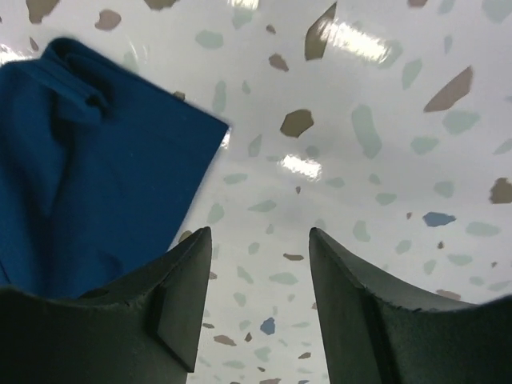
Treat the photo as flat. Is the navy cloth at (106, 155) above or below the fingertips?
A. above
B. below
A
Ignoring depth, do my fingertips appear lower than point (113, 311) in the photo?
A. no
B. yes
A
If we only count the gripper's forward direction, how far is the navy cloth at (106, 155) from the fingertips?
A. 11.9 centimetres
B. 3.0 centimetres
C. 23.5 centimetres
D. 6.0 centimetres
D
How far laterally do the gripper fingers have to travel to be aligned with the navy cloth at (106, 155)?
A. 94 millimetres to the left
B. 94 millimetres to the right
A
